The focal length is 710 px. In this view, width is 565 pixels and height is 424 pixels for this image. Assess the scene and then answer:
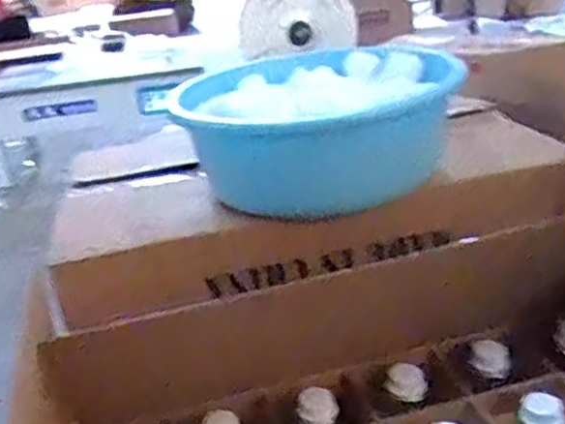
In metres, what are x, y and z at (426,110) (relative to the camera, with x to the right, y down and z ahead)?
(0.149, -0.105, 0.736)

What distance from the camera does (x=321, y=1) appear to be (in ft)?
7.522

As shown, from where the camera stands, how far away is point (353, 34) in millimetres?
2311

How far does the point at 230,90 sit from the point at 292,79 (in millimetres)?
98

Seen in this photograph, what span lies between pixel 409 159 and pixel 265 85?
22.9 centimetres

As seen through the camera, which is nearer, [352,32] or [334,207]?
[334,207]

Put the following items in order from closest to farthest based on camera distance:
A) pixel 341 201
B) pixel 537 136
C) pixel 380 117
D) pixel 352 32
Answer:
pixel 380 117, pixel 341 201, pixel 537 136, pixel 352 32

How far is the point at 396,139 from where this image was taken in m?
0.739

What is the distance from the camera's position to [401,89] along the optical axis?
2.917 ft

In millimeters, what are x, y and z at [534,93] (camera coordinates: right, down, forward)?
(445, -209, 1252)

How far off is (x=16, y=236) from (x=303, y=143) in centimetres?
189.8

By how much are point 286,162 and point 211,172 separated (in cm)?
9.9

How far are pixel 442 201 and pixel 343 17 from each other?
1.527 meters

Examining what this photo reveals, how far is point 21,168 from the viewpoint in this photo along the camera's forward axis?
2558 millimetres

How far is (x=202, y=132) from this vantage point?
78.2 cm

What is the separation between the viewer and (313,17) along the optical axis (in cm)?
232.4

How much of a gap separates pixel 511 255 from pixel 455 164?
204mm

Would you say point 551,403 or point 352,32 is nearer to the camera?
point 551,403

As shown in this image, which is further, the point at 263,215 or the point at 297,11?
the point at 297,11

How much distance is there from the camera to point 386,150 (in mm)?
749

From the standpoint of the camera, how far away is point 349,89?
3.059 feet

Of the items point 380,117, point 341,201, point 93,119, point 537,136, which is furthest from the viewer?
point 93,119

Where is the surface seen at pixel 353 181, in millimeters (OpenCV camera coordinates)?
(78, -33, 775)
